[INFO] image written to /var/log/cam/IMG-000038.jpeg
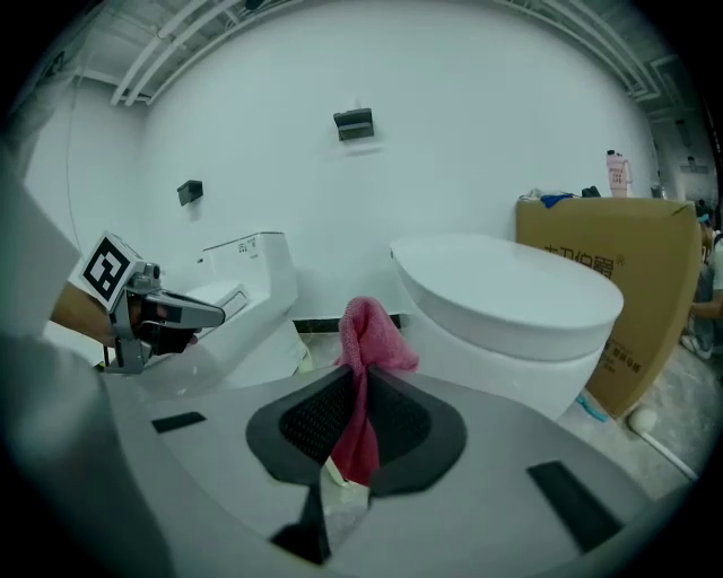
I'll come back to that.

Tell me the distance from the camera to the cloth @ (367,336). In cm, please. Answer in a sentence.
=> From the viewpoint of this photo, the cloth @ (367,336) is 10.8cm away.
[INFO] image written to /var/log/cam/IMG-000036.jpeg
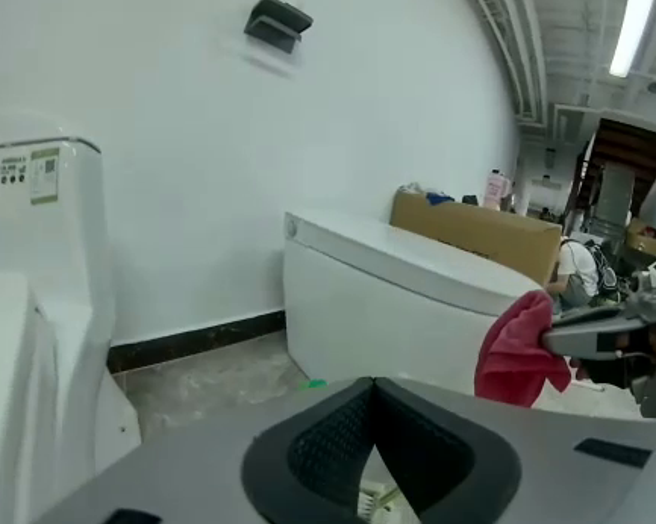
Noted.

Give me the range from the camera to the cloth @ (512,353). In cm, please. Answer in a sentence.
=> The cloth @ (512,353) sits 18.0cm from the camera.
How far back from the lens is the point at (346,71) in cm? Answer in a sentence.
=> Seen from the camera, the point at (346,71) lies at a depth of 74.8cm.
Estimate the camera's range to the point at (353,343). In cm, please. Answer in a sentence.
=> In this image, the depth of the point at (353,343) is roughly 50.7cm.
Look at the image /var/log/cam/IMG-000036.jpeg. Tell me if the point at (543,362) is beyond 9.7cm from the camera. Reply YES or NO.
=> YES
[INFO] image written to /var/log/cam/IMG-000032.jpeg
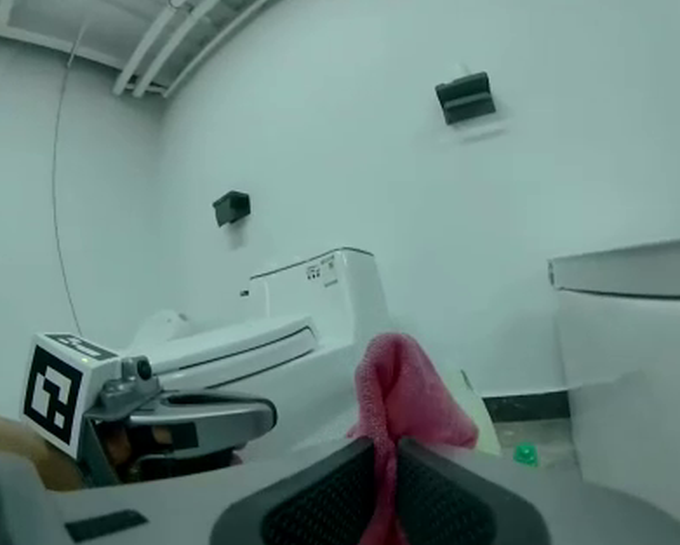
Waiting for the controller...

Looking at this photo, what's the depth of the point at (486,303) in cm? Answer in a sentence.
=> The point at (486,303) appears at a camera distance of 69.8cm.
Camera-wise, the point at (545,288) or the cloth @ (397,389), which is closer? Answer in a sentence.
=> Between the cloth @ (397,389) and the point at (545,288), the nearer to the camera turns out to be the cloth @ (397,389).
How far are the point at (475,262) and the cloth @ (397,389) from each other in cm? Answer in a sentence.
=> The straight-line distance between the point at (475,262) and the cloth @ (397,389) is 73.9cm.
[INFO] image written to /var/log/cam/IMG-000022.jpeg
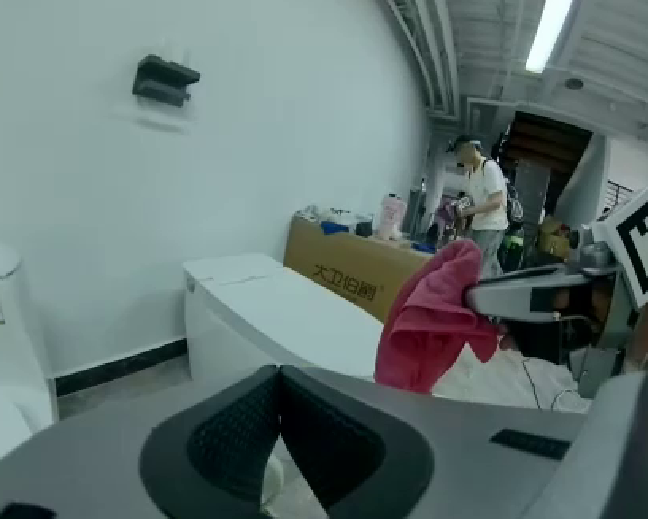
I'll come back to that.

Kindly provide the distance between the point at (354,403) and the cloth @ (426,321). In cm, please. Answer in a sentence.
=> In the real scene, the point at (354,403) and the cloth @ (426,321) are separated by 16.0cm, point to point.
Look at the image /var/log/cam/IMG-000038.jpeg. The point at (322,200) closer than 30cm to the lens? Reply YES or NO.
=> NO
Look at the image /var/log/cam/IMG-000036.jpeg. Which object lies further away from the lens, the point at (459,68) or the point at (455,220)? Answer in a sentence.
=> Depth comparison of the point at (459,68) and the point at (455,220): the farther is the point at (459,68).
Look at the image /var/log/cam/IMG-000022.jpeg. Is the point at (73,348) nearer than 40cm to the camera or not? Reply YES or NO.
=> NO
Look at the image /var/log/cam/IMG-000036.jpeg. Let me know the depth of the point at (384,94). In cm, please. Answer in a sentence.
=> The picture puts the point at (384,94) at a depth of 89.7cm.
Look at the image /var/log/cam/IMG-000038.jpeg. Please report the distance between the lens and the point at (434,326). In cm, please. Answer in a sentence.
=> The depth of the point at (434,326) is 22.4cm.
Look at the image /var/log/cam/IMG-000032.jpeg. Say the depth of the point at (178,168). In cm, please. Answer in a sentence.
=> Seen from the camera, the point at (178,168) lies at a depth of 174.2cm.
